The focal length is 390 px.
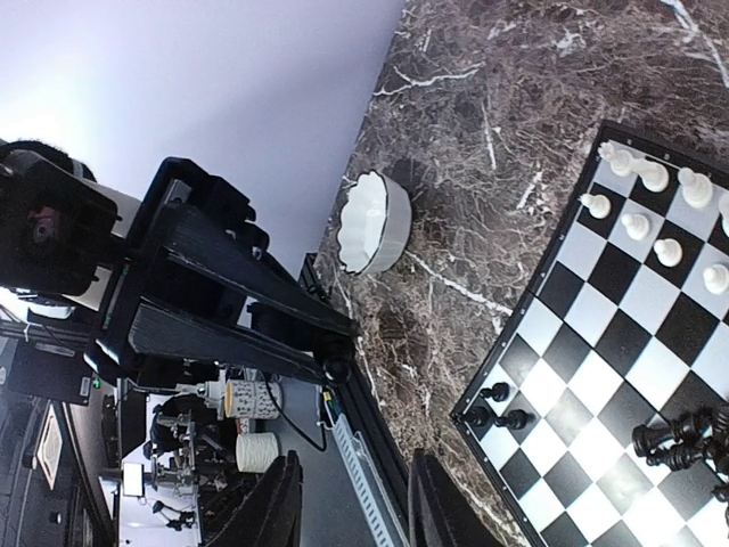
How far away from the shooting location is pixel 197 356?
0.13 metres

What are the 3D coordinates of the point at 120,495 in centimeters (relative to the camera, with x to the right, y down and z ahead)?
(-207.7, 196.2, 266.2)

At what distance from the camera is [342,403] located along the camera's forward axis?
577 millimetres

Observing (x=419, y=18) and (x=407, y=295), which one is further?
(x=419, y=18)

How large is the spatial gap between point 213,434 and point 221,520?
870mm

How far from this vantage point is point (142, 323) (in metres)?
0.13

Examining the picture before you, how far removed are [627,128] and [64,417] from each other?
6.04 metres

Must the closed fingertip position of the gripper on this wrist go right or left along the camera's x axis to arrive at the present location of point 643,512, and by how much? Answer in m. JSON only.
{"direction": "right", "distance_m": 0.171}

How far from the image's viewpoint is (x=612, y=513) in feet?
0.58

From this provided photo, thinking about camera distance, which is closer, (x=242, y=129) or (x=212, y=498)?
(x=242, y=129)

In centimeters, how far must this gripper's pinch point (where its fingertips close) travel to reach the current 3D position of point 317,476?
60.5

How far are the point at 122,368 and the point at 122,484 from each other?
3692 millimetres

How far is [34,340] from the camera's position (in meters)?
0.72

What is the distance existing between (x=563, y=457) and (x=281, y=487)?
0.23 meters

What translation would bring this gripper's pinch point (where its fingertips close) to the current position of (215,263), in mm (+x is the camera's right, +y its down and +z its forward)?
(-51, -56, 43)

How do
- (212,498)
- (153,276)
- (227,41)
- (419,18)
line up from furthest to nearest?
(212,498), (227,41), (419,18), (153,276)

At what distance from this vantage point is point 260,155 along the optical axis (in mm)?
676

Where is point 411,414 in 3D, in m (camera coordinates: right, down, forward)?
(0.065, 0.157, 0.417)

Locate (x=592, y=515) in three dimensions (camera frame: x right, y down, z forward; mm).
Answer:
(156, 157, 187)

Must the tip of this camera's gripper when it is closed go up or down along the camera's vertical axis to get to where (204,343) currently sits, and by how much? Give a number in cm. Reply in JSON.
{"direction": "up", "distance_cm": 2.7}

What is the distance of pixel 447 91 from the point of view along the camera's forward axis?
1.427 feet

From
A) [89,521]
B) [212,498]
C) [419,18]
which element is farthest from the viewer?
[89,521]

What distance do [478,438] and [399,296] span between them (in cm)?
21.6

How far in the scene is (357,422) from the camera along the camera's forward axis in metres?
0.53

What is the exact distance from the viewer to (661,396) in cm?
16.9

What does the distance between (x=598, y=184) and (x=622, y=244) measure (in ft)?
0.16

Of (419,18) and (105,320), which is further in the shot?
(419,18)
